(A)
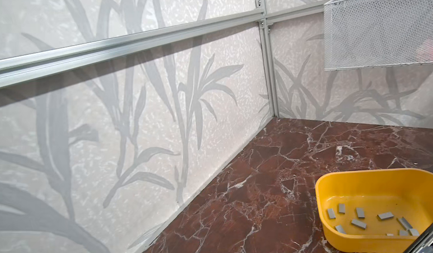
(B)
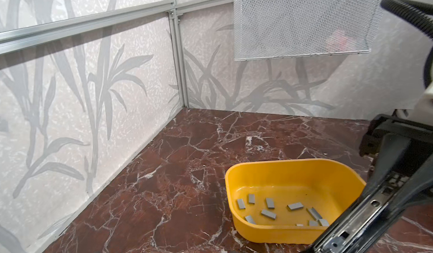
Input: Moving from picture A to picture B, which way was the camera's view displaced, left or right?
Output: Right
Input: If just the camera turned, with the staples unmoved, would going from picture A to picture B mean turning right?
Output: Yes
